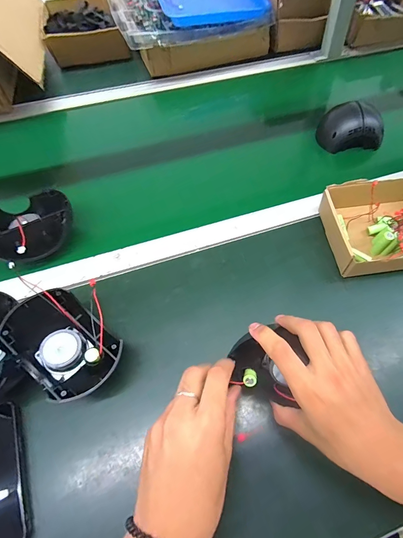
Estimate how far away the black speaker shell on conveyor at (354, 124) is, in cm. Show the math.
Edges: (315, 130), (384, 130)
Actual span ≈ 13.6 cm
Span in pixels = 384 - 315 = 69 px
Focal length ≈ 300 px
Distance from the camera = focal length × actual span / span in pixels = 300 × 13.6 / 69 = 59.1 cm
